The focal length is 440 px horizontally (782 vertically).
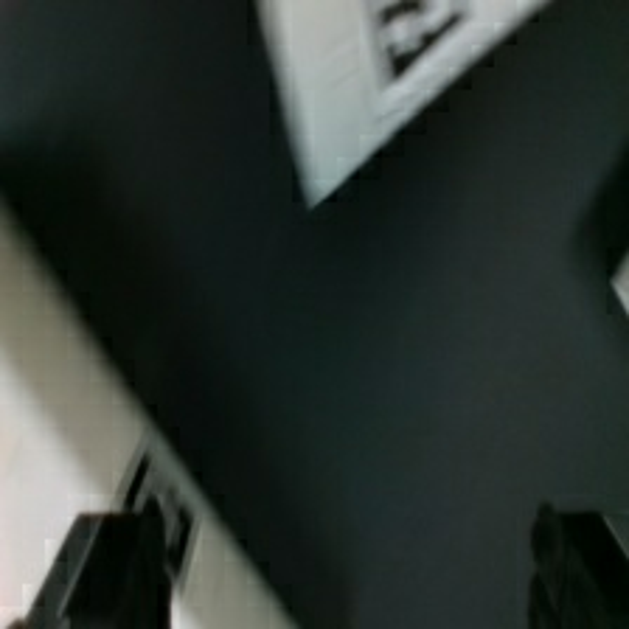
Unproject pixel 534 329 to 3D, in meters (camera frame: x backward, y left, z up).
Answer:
(-0.150, -0.073, -0.004)

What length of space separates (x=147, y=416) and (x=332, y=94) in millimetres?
87

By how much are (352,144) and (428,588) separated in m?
0.101

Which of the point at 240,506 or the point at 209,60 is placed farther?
the point at 240,506

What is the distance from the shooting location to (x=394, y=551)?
0.520ft

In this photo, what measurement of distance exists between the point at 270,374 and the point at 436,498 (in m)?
0.064

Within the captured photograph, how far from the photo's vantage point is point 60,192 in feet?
0.443

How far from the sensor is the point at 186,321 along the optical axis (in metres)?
0.142

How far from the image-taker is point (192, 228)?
5.45 inches

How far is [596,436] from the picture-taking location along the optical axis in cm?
15.7

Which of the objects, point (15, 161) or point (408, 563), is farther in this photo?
point (408, 563)

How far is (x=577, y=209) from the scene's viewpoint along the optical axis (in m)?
0.144

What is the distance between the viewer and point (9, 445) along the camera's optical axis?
0.456 ft

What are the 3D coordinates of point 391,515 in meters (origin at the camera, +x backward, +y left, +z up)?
(-0.156, -0.026, -0.041)

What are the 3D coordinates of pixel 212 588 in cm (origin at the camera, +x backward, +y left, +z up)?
(-13.6, 3.3, -4.8)

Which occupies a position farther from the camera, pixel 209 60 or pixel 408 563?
pixel 408 563

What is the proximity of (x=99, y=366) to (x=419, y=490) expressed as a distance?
109mm

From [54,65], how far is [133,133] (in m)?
0.024

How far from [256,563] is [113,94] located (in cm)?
9.7

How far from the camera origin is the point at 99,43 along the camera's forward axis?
0.425 ft

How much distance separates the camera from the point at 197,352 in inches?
5.68
